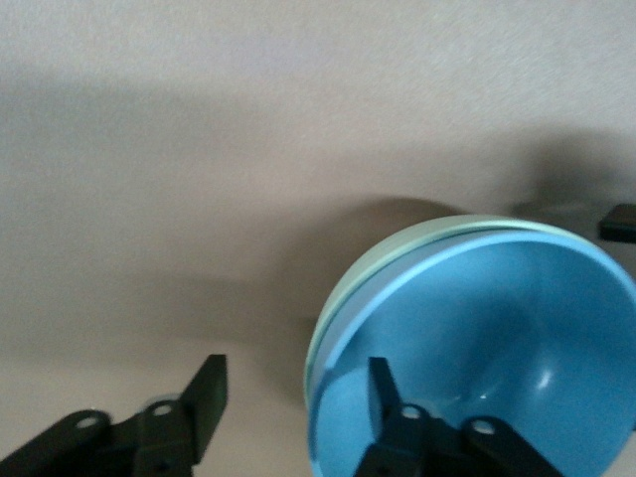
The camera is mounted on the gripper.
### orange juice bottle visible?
No.

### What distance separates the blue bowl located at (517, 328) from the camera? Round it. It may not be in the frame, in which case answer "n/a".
0.19 m.

